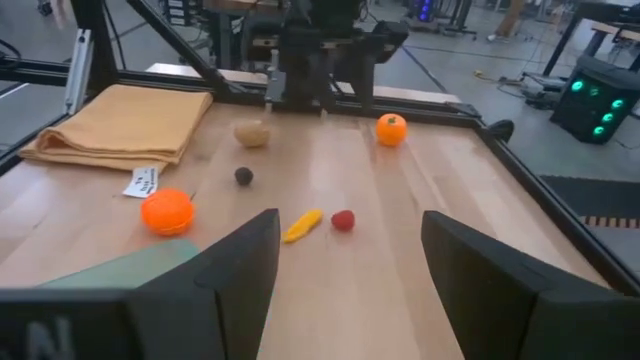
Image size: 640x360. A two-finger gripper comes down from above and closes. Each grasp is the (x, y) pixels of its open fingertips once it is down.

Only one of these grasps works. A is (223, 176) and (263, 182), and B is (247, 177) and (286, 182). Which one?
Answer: A

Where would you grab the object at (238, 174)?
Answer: [[225, 176], [261, 181]]

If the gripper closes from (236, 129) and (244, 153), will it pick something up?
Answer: Yes

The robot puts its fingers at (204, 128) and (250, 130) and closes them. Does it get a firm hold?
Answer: No

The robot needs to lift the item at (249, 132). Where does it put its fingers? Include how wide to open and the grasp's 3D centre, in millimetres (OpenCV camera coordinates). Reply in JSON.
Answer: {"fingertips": [[231, 139], [273, 141]], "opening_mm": 65, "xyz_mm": [-103, -56, 501]}

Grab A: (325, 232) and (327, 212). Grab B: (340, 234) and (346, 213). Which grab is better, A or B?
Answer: B

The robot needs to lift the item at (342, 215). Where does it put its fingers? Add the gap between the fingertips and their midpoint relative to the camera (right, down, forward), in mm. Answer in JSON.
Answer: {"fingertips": [[323, 229], [359, 218]], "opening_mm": 51, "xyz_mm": [28, 55, 379]}

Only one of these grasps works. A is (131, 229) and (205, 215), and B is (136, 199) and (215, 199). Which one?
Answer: A

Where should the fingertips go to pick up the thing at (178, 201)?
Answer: [[131, 227], [204, 211]]

